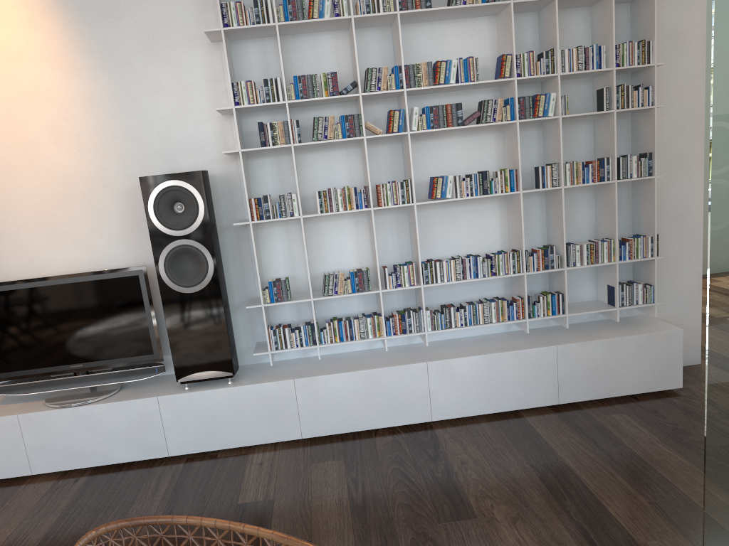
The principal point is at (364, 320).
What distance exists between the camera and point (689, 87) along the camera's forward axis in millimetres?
3196

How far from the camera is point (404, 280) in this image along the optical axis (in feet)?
10.1

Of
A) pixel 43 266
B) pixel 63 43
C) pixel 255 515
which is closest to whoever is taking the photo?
pixel 255 515

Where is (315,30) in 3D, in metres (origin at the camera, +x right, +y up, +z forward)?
(-0.23, 1.36, 2.94)

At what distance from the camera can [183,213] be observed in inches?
112

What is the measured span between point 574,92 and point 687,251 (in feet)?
3.46

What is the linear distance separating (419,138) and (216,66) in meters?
1.03

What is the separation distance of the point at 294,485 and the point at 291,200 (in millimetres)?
1295

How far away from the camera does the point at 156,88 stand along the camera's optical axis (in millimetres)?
2983

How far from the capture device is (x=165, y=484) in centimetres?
278

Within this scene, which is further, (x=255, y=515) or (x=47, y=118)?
(x=47, y=118)

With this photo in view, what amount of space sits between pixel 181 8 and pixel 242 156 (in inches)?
29.5

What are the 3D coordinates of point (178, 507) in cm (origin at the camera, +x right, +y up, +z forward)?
(-76, -76, 256)

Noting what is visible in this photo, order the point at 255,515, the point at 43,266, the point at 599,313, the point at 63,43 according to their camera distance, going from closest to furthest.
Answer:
the point at 255,515, the point at 63,43, the point at 43,266, the point at 599,313

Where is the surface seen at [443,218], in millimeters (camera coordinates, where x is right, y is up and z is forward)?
(408, 523, 3236)

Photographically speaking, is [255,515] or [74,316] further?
[74,316]

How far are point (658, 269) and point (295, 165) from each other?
2013mm

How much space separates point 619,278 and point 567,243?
0.45 m

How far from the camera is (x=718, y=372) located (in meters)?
1.08

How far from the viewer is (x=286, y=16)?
2769 millimetres

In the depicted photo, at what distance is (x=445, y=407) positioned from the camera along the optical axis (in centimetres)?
308

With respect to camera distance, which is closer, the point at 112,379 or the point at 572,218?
the point at 112,379

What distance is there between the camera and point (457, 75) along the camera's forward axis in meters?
2.92
